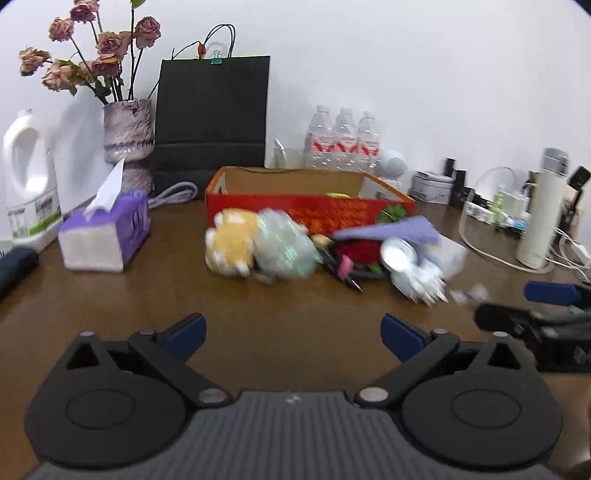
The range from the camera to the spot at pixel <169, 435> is 4.3 cm.
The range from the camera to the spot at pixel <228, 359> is 20.6 cm.
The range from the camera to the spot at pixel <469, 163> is 76.9 cm.
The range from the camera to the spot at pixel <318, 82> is 61.9 cm.
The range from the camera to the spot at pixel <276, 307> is 27.2 cm.
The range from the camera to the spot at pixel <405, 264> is 30.7 cm.
